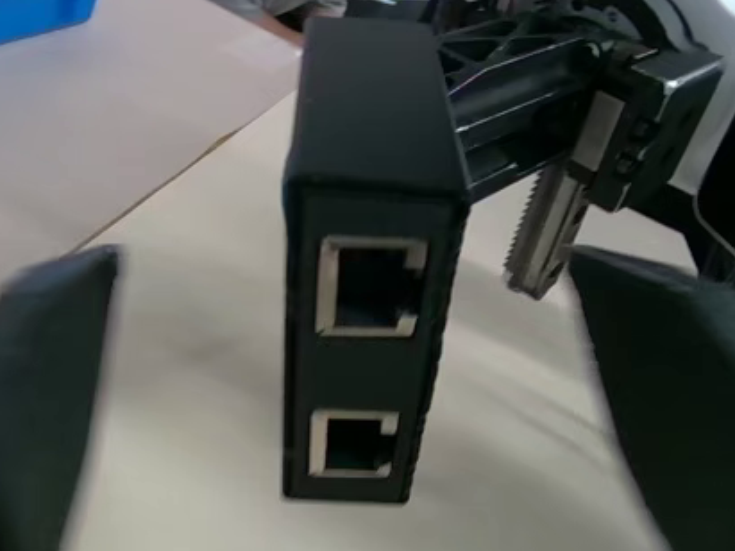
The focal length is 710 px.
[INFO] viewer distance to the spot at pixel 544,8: 17.3 centimetres
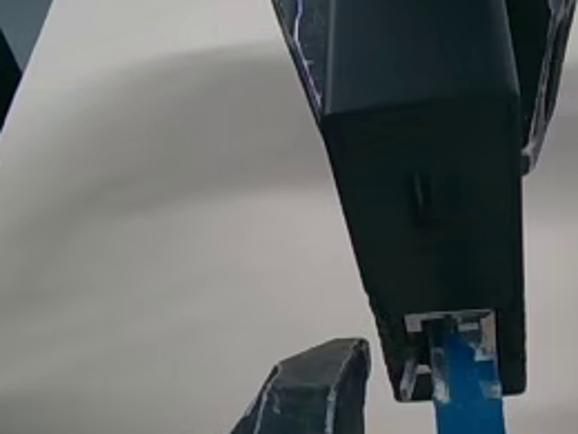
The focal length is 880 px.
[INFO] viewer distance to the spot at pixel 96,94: 38.1 centimetres
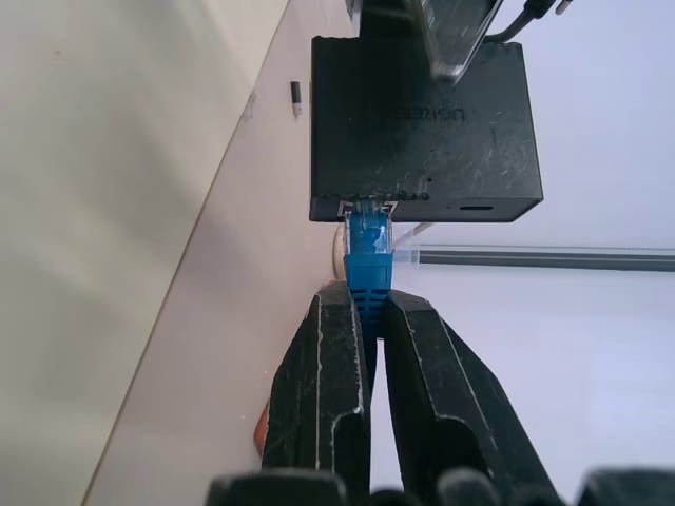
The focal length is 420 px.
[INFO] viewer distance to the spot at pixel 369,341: 9.7 centimetres
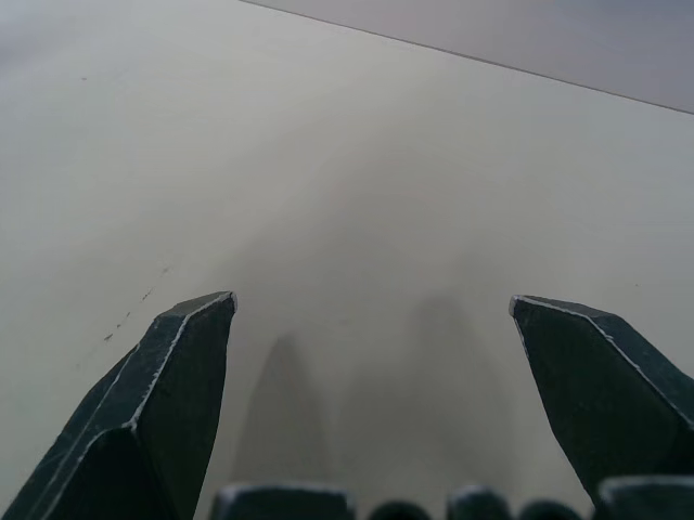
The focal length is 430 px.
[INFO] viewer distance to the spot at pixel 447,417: 10.5 centimetres
